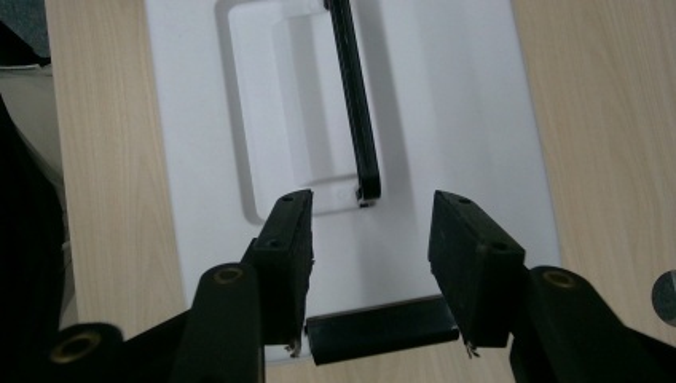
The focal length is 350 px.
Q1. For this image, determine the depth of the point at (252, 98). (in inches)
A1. 6.5 inches, roughly.

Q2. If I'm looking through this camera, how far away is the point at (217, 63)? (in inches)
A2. The depth is 6.4 inches.

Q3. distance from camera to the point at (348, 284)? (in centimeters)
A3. Around 15.6 centimeters.

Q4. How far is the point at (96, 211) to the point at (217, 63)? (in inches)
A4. Estimated: 8.7 inches.

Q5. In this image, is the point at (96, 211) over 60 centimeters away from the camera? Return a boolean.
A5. false

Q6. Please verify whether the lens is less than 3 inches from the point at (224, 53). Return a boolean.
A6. false

